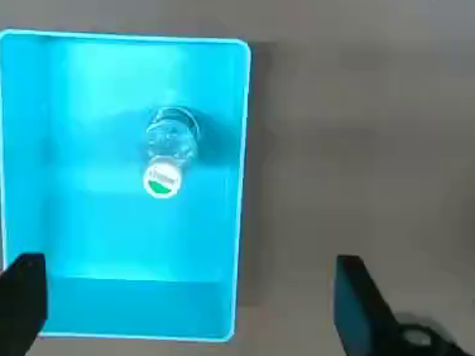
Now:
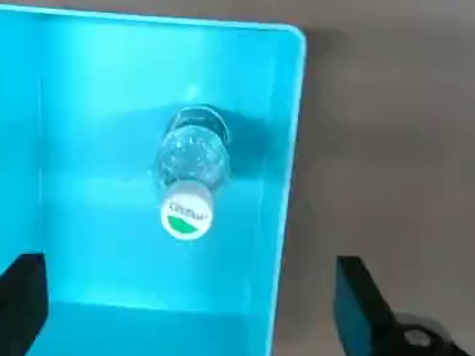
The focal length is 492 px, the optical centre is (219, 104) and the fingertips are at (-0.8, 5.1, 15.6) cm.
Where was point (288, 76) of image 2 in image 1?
[238, 80]
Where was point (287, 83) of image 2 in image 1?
[238, 86]
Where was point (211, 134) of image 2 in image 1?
[183, 126]
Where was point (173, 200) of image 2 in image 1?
[152, 168]
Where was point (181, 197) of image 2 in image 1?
[156, 166]
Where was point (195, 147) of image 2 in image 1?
[169, 135]
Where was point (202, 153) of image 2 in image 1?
[174, 139]
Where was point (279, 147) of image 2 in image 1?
[233, 135]
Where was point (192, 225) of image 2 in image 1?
[165, 187]
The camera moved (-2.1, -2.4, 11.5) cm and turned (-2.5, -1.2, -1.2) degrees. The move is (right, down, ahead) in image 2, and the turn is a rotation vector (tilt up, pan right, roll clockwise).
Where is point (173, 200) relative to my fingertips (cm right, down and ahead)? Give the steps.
Match in image 1: (152, 168)
Lens distortion: small
With the camera's turn undone = (152, 168) rotated by (2.5, 1.2, 1.2) degrees = (162, 145)
Shift in y = 145 - 200 = -55 px
Pixels from centre = 145 - 104 = 41 px
Depth = (focal length * move down - pixels from centre * move ahead) / shift = (492 * (-2.4) - 41 * 11.5) / (-55) = (-1180.8 - 471.5) / (-55) = -1652.3 / (-55) = 30.0 cm
Right of the camera = (x - centre x) * depth / focal length = (173 - 219) * 30.0 / 492 = -2.8 cm
Down from the camera = (y - centre y) * depth / focal length = (200 - 104) * 30.0 / 492 = 5.9 cm
From the fingertips = (right, down, depth) - fingertips = (-2.8, 5.9, 30.0) - (-0.8, 5.1, 15.6) = (-2.0, 0.8, 14.4) cm
Would closing now pinch that exact spot? no
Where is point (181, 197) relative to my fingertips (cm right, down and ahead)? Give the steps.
Match in image 1: (156, 166)
Lens distortion: small
With the camera's turn undone = (156, 166) rotated by (2.5, 1.2, 1.2) degrees = (166, 143)
Shift in y = 143 - 197 = -54 px
Pixels from centre = 143 - 104 = 39 px
Depth = (focal length * move down - pixels from centre * move ahead) / shift = (492 * (-2.4) - 39 * 11.5) / (-54) = (-1180.8 - 448.5) / (-54) = -1629.3 / (-54) = 30.2 cm
Right of the camera = (x - centre x) * depth / focal length = (181 - 219) * 30.2 / 492 = -2.3 cm
Down from the camera = (y - centre y) * depth / focal length = (197 - 104) * 30.2 / 492 = 5.7 cm
From the fingertips = (right, down, depth) - fingertips = (-2.3, 5.7, 30.2) - (-0.8, 5.1, 15.6) = (-1.5, 0.6, 14.6) cm
Would closing now pinch that exact spot? no
